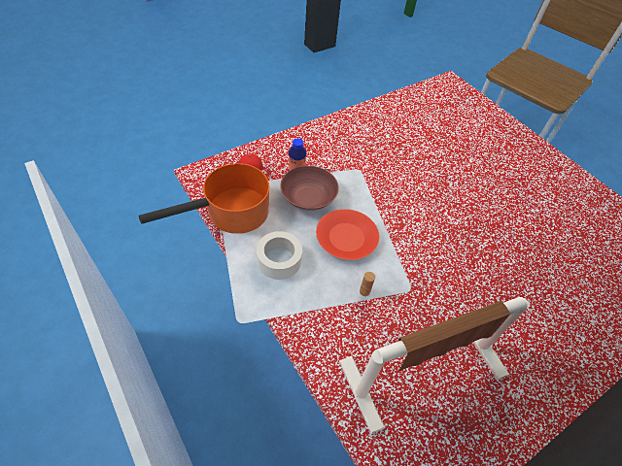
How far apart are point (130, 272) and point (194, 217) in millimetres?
402

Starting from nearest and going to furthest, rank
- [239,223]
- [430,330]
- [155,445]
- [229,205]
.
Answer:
[430,330]
[155,445]
[239,223]
[229,205]

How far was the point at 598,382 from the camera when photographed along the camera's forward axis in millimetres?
983

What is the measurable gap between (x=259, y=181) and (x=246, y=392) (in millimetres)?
899

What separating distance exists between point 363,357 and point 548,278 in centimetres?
55.1

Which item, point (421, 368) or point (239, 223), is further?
point (239, 223)

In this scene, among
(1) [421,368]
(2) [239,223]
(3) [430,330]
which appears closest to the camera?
(3) [430,330]

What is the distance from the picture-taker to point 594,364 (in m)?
1.007

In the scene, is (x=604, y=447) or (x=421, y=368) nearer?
(x=604, y=447)

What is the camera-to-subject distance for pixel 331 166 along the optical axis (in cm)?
134.4

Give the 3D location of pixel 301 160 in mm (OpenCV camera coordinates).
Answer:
(-26, -207, 1256)

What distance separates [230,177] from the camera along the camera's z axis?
48.02 inches

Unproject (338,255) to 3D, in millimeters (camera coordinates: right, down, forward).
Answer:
(71, 58, 1121)

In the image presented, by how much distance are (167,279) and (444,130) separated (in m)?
1.314

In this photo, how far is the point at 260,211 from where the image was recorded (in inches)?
44.80

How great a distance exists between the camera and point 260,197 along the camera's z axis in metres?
1.242

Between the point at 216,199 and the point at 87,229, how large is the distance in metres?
1.184

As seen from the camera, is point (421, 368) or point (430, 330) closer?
point (430, 330)

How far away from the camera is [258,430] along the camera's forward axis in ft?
5.270

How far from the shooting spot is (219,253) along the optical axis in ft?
6.767

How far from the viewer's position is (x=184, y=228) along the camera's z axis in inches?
84.17

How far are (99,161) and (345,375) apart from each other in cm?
199.6

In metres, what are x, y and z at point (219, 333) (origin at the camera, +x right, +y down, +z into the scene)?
(-0.381, 0.417, 1.823)
